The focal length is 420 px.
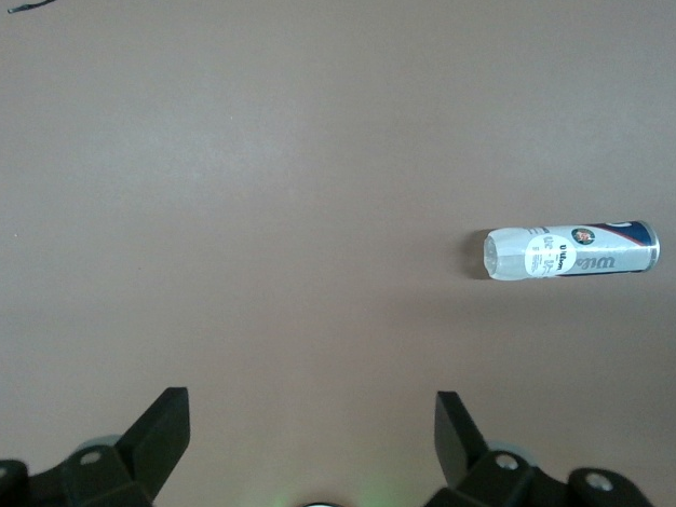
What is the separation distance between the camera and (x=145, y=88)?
60.7 centimetres

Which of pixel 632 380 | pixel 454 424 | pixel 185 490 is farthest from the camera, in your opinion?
pixel 185 490

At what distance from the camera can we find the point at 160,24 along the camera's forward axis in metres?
0.593

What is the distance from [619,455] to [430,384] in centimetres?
34.0

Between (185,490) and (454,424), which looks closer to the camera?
(454,424)

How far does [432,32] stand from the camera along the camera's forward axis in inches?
23.19

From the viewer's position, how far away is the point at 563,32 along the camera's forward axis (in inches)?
23.07

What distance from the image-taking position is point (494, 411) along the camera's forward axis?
67.2 centimetres

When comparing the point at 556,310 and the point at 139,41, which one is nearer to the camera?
the point at 139,41

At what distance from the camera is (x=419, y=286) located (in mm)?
644

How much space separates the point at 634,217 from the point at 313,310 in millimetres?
505

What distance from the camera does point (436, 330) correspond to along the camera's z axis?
65.4cm

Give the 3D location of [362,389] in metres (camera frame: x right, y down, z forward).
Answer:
(0.039, 0.220, 0.671)

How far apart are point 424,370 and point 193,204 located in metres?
0.442

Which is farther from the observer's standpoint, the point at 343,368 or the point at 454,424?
the point at 343,368

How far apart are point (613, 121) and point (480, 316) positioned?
0.345m

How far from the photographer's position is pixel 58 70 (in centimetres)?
60.5

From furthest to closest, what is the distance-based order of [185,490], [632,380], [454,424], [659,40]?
[185,490] → [632,380] → [659,40] → [454,424]

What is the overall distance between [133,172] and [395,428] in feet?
1.888

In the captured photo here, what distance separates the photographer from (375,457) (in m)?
0.688

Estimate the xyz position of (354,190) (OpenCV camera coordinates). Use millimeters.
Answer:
(25, -94, 624)

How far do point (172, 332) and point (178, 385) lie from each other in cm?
9.0

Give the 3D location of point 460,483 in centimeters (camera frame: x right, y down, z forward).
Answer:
(2.7, 5.2, 9.2)
